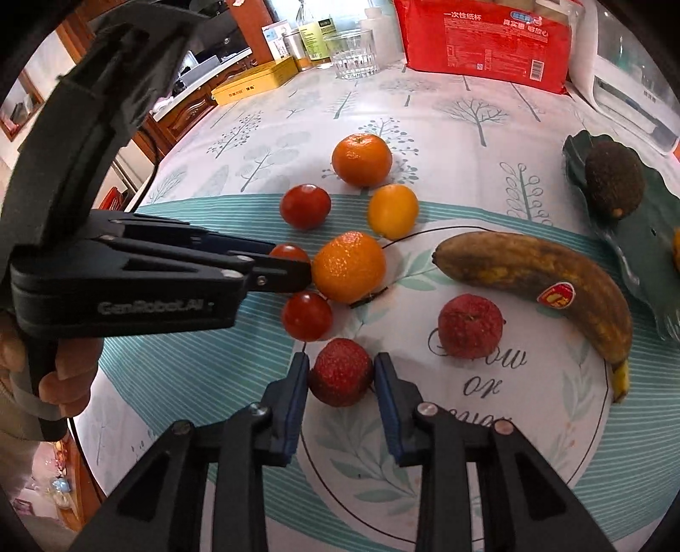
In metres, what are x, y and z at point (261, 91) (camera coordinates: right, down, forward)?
(-0.163, -0.413, 0.398)

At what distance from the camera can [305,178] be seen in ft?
0.708

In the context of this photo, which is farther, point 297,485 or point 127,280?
point 297,485

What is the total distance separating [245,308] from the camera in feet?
0.561

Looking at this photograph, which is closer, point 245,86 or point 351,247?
point 351,247

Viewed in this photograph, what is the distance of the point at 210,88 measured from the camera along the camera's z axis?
3.364 ft

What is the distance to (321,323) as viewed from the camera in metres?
0.134

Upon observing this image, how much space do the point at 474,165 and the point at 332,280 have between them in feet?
0.529

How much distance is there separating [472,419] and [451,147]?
216 millimetres

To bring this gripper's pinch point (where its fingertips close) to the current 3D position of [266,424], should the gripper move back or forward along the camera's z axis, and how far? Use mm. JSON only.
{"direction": "back", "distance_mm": 55}

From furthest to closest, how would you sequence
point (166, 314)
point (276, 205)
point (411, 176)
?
point (276, 205) → point (411, 176) → point (166, 314)

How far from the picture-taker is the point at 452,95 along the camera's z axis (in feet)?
0.787

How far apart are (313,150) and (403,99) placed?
143 mm

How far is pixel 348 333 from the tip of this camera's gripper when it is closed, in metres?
0.021

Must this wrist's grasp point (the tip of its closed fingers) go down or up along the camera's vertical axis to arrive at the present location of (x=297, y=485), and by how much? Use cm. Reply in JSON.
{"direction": "down", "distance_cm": 7.1}

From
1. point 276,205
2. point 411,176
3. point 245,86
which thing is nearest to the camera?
point 411,176

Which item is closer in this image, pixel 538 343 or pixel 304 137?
pixel 538 343

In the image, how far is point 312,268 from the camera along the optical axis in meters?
0.138

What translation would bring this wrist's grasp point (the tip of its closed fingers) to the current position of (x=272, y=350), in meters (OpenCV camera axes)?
(-0.043, -0.001, 0.023)

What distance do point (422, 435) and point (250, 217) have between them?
208 mm

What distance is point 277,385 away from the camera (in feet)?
0.316

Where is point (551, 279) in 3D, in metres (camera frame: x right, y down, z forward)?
(0.107, -0.007, 0.100)

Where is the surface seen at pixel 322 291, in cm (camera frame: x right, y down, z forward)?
(-1.0, 0.0, 13.6)

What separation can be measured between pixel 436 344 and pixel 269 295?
0.109m

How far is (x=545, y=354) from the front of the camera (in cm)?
10.9

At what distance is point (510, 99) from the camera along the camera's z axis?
0.718ft

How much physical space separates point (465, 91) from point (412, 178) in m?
0.221
